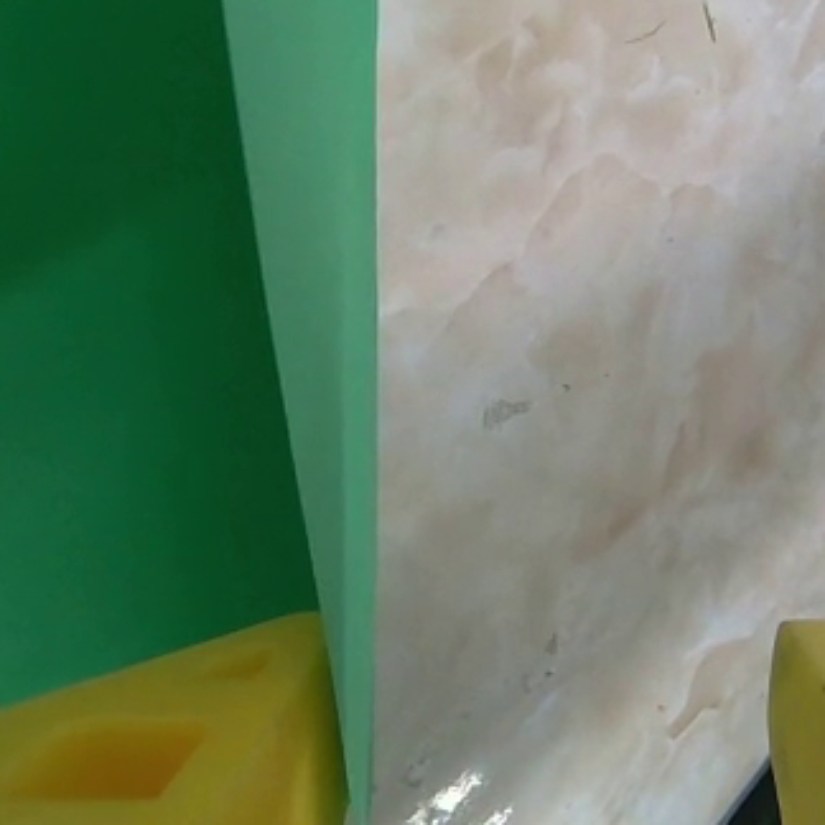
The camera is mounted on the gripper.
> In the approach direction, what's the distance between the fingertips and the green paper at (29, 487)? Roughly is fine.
3 cm
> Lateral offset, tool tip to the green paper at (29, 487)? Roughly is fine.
7 cm to the left
